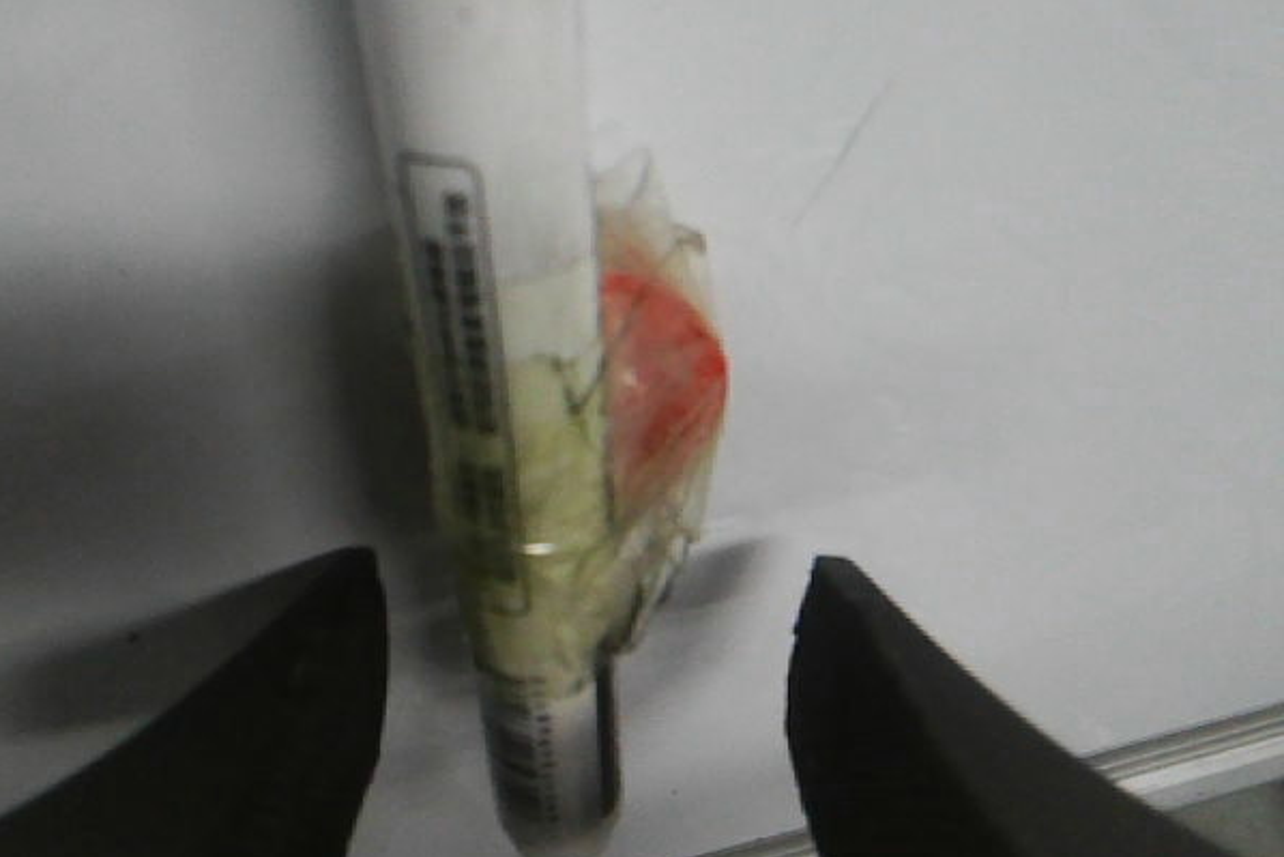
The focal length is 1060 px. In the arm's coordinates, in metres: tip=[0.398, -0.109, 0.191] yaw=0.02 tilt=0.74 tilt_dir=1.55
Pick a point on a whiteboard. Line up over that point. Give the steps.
Whiteboard: pixel (956, 102)
Spot straight below the gripper: (594, 629)
Error right in the picture ~ 0.033 m
Error up in the picture ~ 0.049 m
Picture right, in the arm's axes = (cos(yaw), sin(yaw)) = (cos(0.02), sin(0.02)) = (1.000, 0.020)
Picture up, in the arm's axes = (-sin(yaw), cos(yaw)) = (-0.020, 1.000)
Move = error right * picture right + error up * picture up = 0.033 * (1.000, 0.020) + 0.049 * (-0.020, 1.000) = (0.032, 0.050) m
Goal = tip + move = (0.398, -0.109) + (0.032, 0.050) = (0.430, -0.059) m
Distance to move = sqrt(0.032**2 + 0.050**2) = 0.059 m
Lined up to begin with (within 0.02 m)? 0.059 >= 0.02, so no
